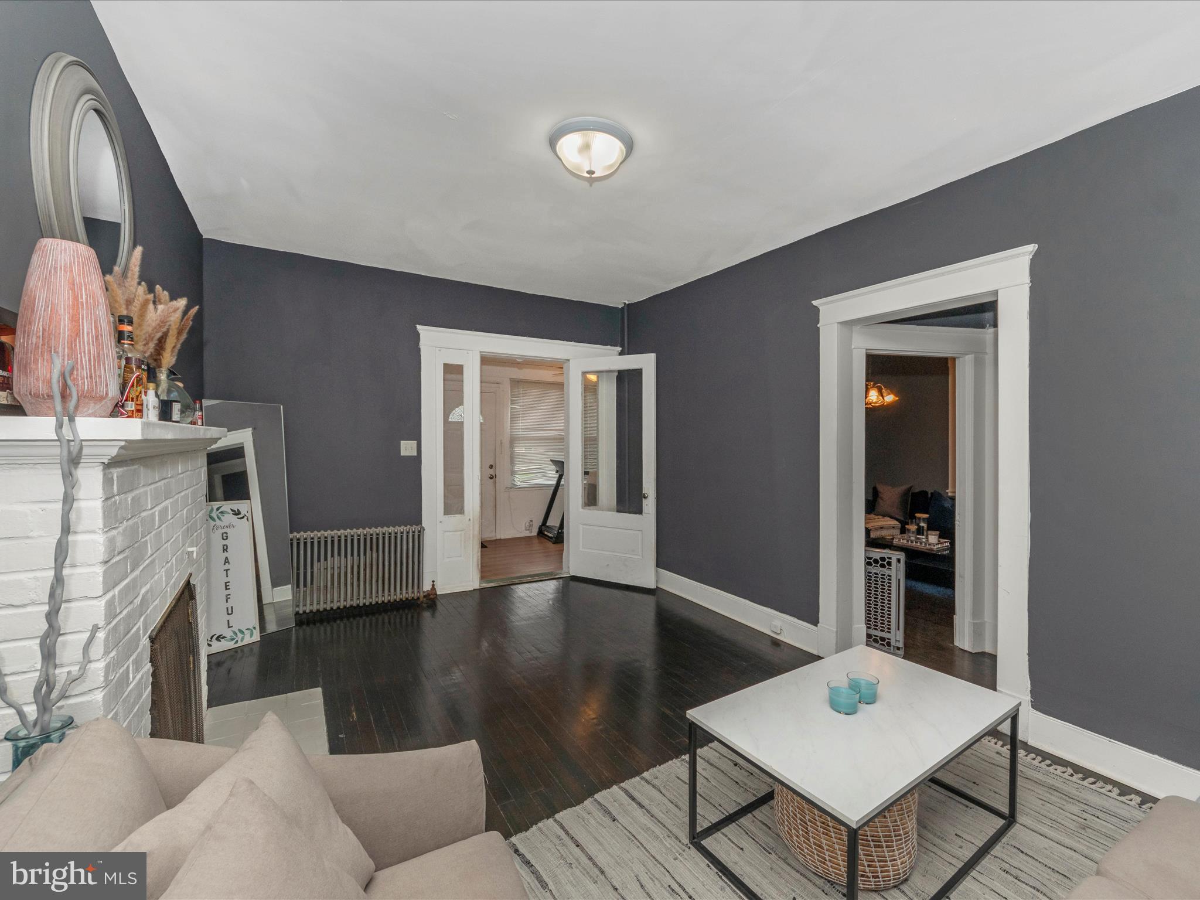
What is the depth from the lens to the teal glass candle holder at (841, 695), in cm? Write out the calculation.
Edges: (843, 680), (843, 714)
Actual size across the view: about 11.5 cm
Size in pixels = 714 - 680 = 34 px
Focal length: about 550 px
Depth = focal length * actual size / size in pixels = 550 * 11.5 / 34 = 186.0 cm
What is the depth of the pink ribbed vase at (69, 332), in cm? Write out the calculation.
Edges: (53, 237), (52, 416)
Actual size across the view: about 37.8 cm
Size in pixels = sqrt((53 - 52)^2 + (416 - 237)^2) = 179 px
Depth = focal length * actual size / size in pixels = 550 * 37.8 / 179 = 116.1 cm
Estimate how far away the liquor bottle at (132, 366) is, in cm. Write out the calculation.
Edges: (131, 316), (130, 418)
Actual size across the view: about 27.9 cm
Size in pixels = sqrt((131 - 130)^2 + (418 - 316)^2) = 102 px
Depth = focal length * actual size / size in pixels = 550 * 27.9 / 102 = 150.4 cm
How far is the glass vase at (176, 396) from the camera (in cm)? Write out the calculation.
Edges: (171, 368), (171, 420)
Actual size across the view: about 19.1 cm
Size in pixels = 420 - 368 = 52 px
Depth = focal length * actual size / size in pixels = 550 * 19.1 / 52 = 202.0 cm
